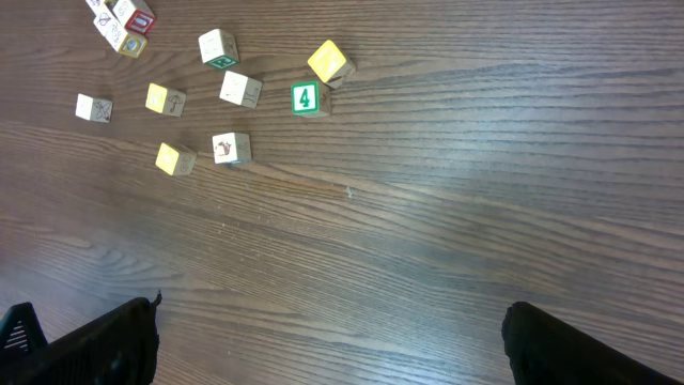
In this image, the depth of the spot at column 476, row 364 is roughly 32.2 cm.
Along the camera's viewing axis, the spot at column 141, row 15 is 43.0 cm out.
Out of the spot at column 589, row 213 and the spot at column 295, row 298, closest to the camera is the spot at column 589, row 213.
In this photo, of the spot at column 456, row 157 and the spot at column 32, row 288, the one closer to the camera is the spot at column 456, row 157.
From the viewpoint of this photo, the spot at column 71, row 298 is 55.1 cm away.
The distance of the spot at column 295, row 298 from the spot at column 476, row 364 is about 19.5 cm.
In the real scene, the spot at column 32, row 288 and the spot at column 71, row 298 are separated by 10.3 cm, point to point.
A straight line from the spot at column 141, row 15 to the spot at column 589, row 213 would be 53.2 cm long.
